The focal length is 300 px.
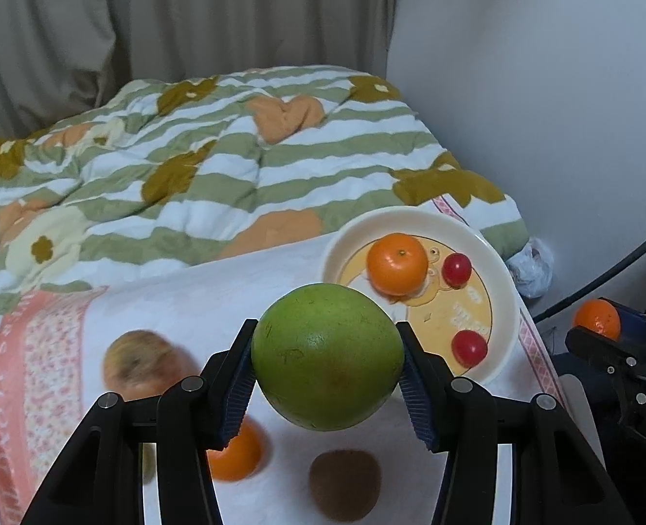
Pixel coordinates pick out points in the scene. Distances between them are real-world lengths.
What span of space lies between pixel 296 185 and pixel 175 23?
95.2 centimetres

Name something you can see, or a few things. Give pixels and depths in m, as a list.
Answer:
- apple (137, 365): 0.180 m
- brown kiwi (344, 483): 0.164 m
- large green fruit (327, 342): 0.081 m

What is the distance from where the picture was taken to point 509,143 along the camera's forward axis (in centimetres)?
66.5

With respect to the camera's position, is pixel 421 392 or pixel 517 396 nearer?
pixel 421 392

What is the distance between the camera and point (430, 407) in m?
0.068

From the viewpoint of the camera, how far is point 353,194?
55.5cm

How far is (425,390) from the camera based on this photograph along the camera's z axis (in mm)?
74

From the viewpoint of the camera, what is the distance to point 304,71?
975mm

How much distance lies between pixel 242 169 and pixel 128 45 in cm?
88.0

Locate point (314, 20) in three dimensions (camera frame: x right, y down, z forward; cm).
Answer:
(-4.2, -102.2, 96.3)

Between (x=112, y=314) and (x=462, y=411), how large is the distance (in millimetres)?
324

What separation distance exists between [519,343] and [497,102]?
0.716m

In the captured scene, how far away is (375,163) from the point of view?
669mm

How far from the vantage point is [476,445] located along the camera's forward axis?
1.99 inches

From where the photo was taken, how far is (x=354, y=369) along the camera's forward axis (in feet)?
0.262

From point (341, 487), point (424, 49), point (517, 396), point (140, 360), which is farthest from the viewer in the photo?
point (424, 49)

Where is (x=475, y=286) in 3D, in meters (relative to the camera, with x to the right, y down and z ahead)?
(0.163, 0.027, 0.290)

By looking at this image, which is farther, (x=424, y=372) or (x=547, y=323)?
(x=547, y=323)
